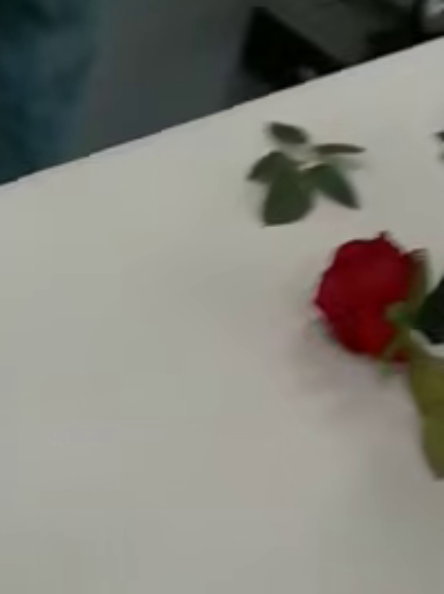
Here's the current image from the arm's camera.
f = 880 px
If I'm looking through this camera, how far away is the surface at (225,50)? Measure in cm.

I'd say 275.4 centimetres.

I want to know how far the surface at (220,536) is from the camera. Measure in cm.

Approximately 46.2 centimetres.

How far would I have to move to get from the surface at (185,236) to the surface at (220,536) in a straight line? Measure in cm.

Somewhere around 26.1 centimetres.

